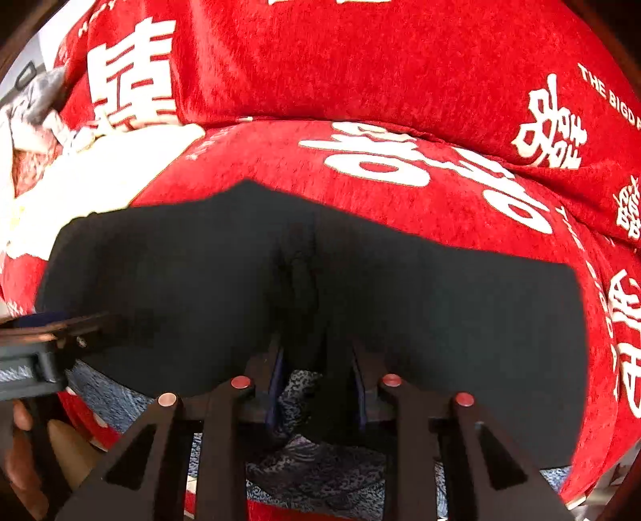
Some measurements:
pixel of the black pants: (304, 280)
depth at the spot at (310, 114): 355 millimetres
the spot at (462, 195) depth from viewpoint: 235 millimetres
